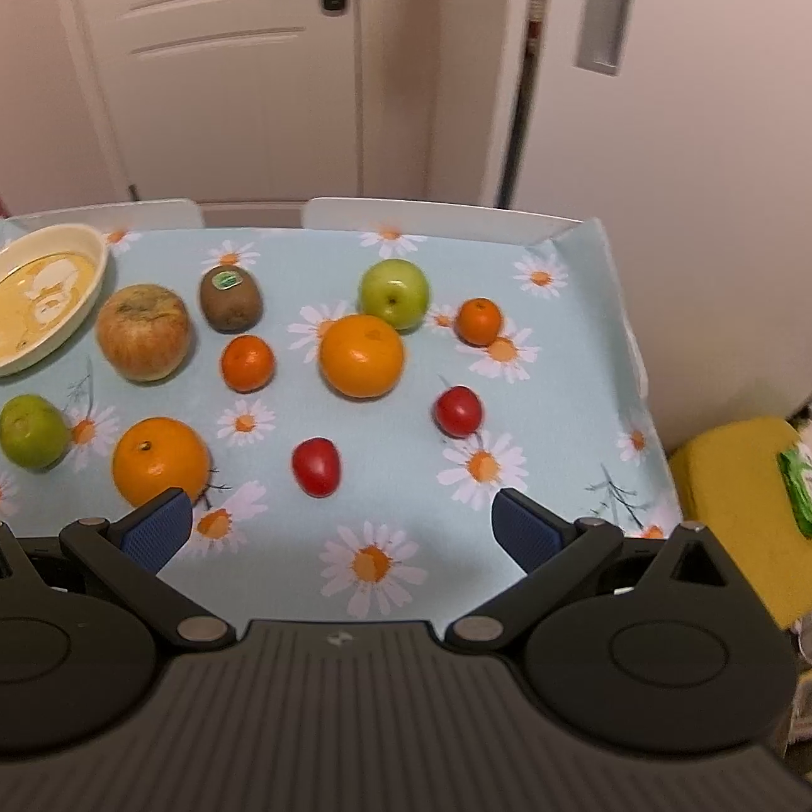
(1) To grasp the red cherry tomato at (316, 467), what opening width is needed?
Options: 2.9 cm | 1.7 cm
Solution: 2.9 cm
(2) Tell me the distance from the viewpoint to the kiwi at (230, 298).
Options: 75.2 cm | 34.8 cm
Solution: 34.8 cm
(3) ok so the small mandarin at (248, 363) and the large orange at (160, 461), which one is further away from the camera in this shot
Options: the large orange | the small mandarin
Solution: the small mandarin
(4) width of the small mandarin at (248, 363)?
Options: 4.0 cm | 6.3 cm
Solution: 4.0 cm
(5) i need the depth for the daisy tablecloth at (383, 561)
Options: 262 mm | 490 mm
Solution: 262 mm
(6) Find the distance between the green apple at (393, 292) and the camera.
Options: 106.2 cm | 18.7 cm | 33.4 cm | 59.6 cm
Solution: 33.4 cm
